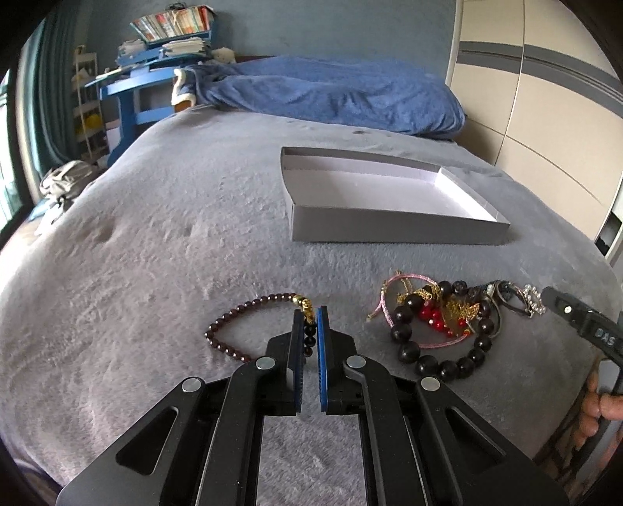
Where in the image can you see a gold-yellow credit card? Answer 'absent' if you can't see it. absent
Give a pixel on the blue duvet, and its distance along the optical axis in centimetres. Answer 'absent' if you can't see it. x=331, y=93, 86.9 cm
Find the shallow grey box. Give the pixel, then the depth in centimetres. Answer 'absent' if you can't see it. x=389, y=228, 21.1 cm
